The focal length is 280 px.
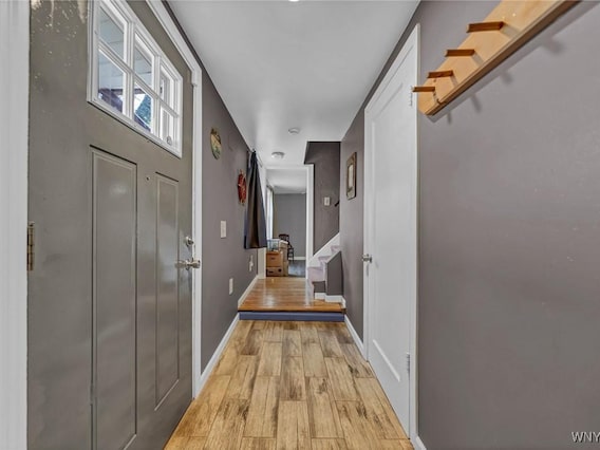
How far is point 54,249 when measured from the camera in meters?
0.72

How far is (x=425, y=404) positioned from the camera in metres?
1.28

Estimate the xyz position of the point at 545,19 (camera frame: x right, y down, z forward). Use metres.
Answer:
(0.57, -0.48, 0.65)

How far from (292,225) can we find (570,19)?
9196mm

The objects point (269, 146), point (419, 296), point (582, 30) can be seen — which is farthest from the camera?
point (269, 146)

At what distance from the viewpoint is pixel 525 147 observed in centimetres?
74

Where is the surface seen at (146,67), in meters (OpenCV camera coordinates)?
(-0.68, -0.70, 1.23)

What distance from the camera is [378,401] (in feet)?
5.65

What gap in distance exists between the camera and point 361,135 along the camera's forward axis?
8.30ft

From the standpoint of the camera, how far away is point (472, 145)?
96cm

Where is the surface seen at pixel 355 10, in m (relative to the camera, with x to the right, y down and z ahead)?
(0.27, -1.05, 1.37)

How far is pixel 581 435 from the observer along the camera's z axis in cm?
61

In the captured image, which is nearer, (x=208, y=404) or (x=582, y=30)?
(x=582, y=30)

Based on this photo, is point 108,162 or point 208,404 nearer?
point 108,162

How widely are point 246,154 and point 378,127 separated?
221 cm

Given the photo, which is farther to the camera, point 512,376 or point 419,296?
point 419,296

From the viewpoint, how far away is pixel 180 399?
152cm

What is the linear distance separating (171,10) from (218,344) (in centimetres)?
225

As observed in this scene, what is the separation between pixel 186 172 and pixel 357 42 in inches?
49.1

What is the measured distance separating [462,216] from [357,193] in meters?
1.70

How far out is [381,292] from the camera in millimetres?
1920

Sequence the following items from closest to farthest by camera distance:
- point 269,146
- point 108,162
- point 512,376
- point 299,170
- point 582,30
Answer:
point 582,30, point 512,376, point 108,162, point 269,146, point 299,170

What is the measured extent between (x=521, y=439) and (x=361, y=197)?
1.95 m
